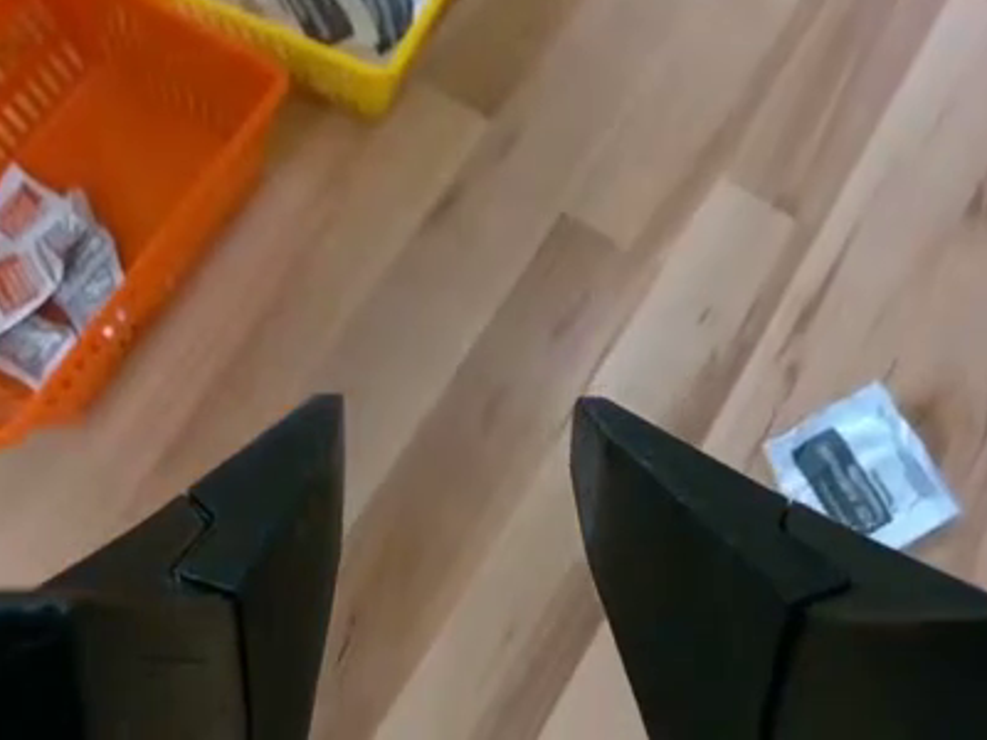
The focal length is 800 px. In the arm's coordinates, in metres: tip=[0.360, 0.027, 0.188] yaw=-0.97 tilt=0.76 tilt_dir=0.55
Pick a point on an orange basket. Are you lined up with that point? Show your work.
Orange basket: at (77, 87)
Spot straight below the gripper: (390, 568)
Gap right in the picture ≈ -0.131 m
Gap up in the picture ≈ 0.188 m
Picture right, in the arm's axes = (cos(yaw), sin(yaw)) = (cos(-0.97), sin(-0.97)) = (0.565, -0.825)
Picture up, in the arm's axes = (-sin(yaw), cos(yaw)) = (0.825, 0.565)
Move = gap right × picture right + gap up × picture up = -0.131 × (0.565, -0.825) + 0.188 × (0.825, 0.565) = (0.081, 0.214) m
New position = tip + move = (0.360, 0.027) + (0.081, 0.214) = (0.441, 0.241) m
Length of the move = √(0.081² + 0.214²) = 0.229 m
Lined up (within 0.02 m)? 0.229 ≥ 0.02, so no
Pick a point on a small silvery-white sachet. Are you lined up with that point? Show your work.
Small silvery-white sachet: at (852, 460)
Spot straight below the gripper: (390, 568)
Gap right in the picture ≈ 0.165 m
Gap up in the picture ≈ 0.036 m
Picture right, in the arm's axes = (cos(yaw), sin(yaw)) = (cos(-0.97), sin(-0.97)) = (0.565, -0.825)
Picture up, in the arm's axes = (-sin(yaw), cos(yaw)) = (0.825, 0.565)
Move = gap right × picture right + gap up × picture up = 0.165 × (0.565, -0.825) + 0.036 × (0.825, 0.565) = (0.123, -0.116) m
New position = tip + move = (0.360, 0.027) + (0.123, -0.116) = (0.483, -0.089) m
Length of the move = √(0.123² + (-0.116)²) = 0.169 m
Lined up (within 0.02 m)? 0.169 ≥ 0.02, so no
